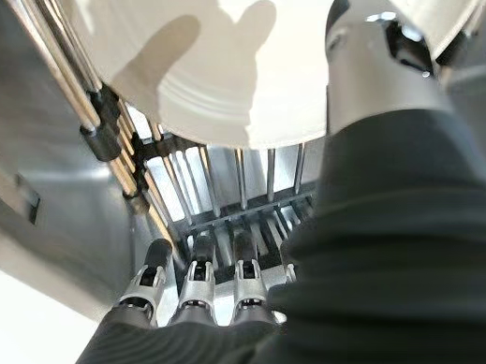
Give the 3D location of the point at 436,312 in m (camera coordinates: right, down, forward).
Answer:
(0.027, 0.018, 0.043)

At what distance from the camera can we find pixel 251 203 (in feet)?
0.98

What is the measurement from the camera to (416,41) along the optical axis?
2.60 inches

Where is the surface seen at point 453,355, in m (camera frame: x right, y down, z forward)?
(0.029, 0.024, 0.042)

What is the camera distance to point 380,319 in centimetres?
4.6

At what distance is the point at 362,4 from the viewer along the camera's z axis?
7.4 cm

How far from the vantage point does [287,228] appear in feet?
1.01

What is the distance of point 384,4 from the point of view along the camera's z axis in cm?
7.4

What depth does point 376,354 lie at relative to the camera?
0.148ft

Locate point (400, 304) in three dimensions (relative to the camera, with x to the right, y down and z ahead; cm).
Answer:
(2.3, 1.8, 4.4)

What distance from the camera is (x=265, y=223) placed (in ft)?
1.00

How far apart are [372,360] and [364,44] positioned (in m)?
0.06

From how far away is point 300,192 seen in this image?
0.31m
